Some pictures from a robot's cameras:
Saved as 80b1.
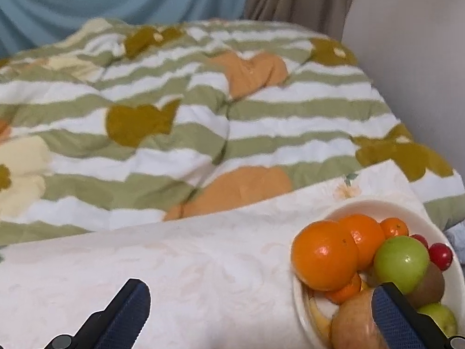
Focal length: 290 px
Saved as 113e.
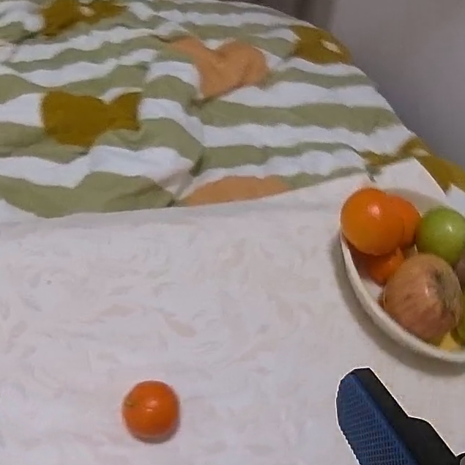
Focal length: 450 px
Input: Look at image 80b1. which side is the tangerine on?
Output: right
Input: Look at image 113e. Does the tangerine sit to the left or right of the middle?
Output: left
